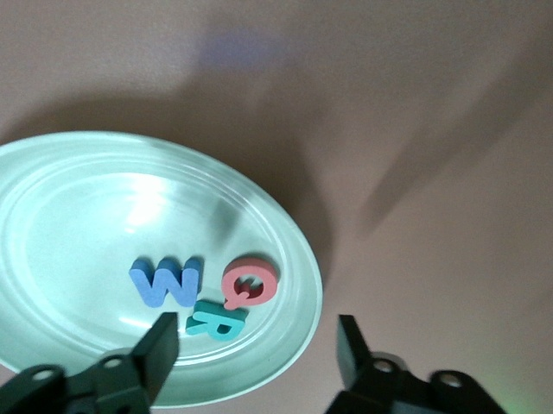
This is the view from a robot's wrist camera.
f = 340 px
Question: After a 0.03 meters push forward along its pointing axis, is the end effector still shy of the round pale mint green plate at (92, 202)?
Answer: No.

Question: How deep is the pink letter relative to the fingertips, in the gripper's pointing direction in metres? A rough figure will do. Leave out the unit.
Answer: 0.04

Question: Does reaching the pink letter mean moving the hand left or right?
Answer: left

Question: Measure the sideways offset of the round pale mint green plate from the jaws. Use metres. A rough figure will do.
Answer: left: 0.08

